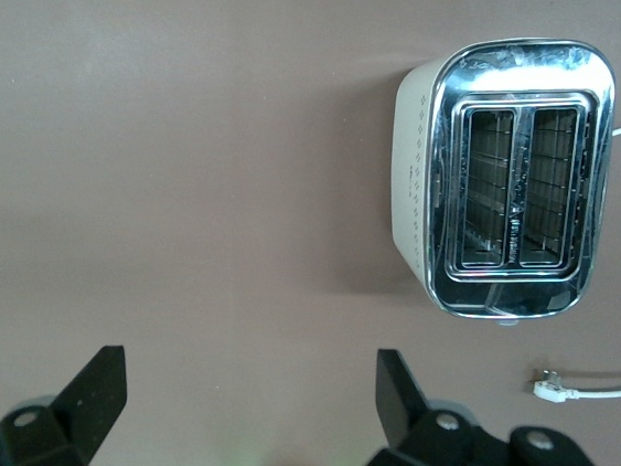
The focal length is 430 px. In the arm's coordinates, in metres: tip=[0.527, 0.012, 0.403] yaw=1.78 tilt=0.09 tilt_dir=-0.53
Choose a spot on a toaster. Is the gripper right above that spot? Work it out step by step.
Toaster: at (511, 173)
Where the gripper would land: (290, 191)
Error right in the picture ≈ 0.204 m
Error up in the picture ≈ 0.042 m
Picture right, in the arm's axes = (cos(yaw), sin(yaw)) = (cos(1.78), sin(1.78)) = (-0.208, 0.978)
Picture up, in the arm's axes = (-sin(yaw), cos(yaw)) = (-0.978, -0.208)
Move = error right × picture right + error up × picture up = 0.204 × (-0.208, 0.978) + 0.042 × (-0.978, -0.208) = (-0.084, 0.191) m
Target = tip + move = (0.527, 0.012) + (-0.084, 0.191) = (0.443, 0.203) m
Length of the move = √((-0.084)² + 0.191²) = 0.209 m
Lined up (within 0.02 m)? 0.209 ≥ 0.02, so no
